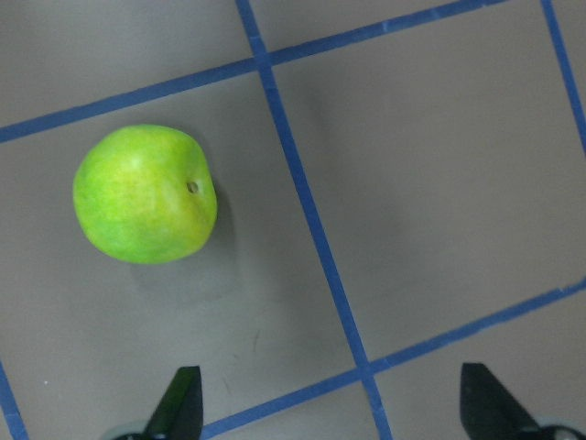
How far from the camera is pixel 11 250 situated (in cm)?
28.3

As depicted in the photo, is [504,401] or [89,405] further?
[89,405]

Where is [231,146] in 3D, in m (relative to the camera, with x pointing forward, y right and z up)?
(0.305, -0.046, 0.054)

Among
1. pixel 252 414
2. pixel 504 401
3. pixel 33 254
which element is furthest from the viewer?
pixel 252 414

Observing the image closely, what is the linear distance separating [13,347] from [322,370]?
21.4 centimetres

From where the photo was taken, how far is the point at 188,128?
0.985 feet

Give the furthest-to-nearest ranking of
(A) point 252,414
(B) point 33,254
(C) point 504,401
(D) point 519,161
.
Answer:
(D) point 519,161
(A) point 252,414
(B) point 33,254
(C) point 504,401

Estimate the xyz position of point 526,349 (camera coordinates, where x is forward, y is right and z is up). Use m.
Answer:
(0.342, 0.187, -0.103)

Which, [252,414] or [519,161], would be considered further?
[519,161]

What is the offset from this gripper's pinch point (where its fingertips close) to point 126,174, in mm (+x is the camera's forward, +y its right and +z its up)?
(59, -100, 82)

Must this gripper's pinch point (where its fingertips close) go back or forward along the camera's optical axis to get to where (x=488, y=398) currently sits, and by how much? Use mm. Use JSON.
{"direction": "back", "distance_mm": 37}

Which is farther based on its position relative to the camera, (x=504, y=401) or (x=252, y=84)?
(x=252, y=84)

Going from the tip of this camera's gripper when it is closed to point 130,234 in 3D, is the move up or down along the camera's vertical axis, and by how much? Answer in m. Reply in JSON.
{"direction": "up", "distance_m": 0.051}

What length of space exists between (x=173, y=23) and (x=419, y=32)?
0.601ft

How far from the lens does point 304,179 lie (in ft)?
1.028

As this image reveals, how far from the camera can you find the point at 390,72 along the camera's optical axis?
32.3 cm

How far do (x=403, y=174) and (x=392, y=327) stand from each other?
0.385ft

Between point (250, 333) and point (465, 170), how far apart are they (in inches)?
8.13

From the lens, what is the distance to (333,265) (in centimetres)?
31.8

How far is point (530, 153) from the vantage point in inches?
13.42

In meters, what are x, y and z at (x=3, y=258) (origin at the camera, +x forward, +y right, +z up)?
(0.282, -0.195, -0.025)

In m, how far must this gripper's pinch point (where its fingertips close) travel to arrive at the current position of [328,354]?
0.163

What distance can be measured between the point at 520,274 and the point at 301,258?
0.179 m

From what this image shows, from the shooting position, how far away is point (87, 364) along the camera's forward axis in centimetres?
29.1

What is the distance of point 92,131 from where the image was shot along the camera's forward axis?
0.953 feet

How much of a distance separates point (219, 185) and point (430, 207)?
0.531 ft

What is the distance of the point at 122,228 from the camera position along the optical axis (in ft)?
0.730
